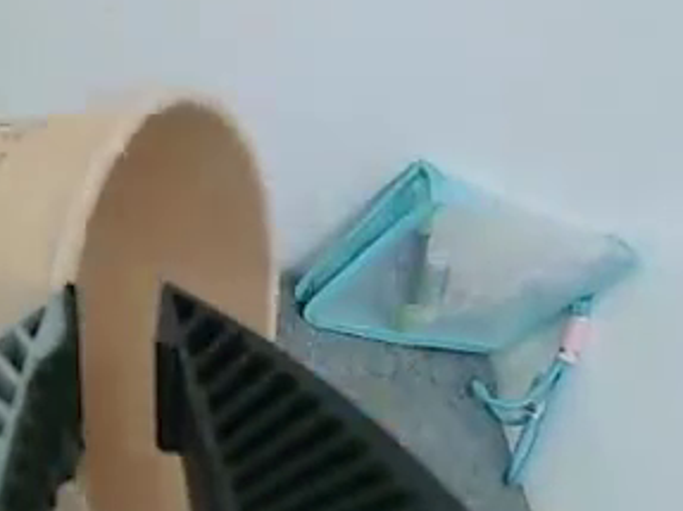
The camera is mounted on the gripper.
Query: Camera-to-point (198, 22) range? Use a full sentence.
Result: The z-distance from the camera to point (198, 22) is 53.8 centimeters.
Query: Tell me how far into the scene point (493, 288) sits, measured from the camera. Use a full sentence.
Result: From the lens, point (493, 288) is about 78.7 centimeters away.
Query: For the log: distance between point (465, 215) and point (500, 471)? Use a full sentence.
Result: The real-world distance between point (465, 215) and point (500, 471) is approximately 20.7 centimeters.
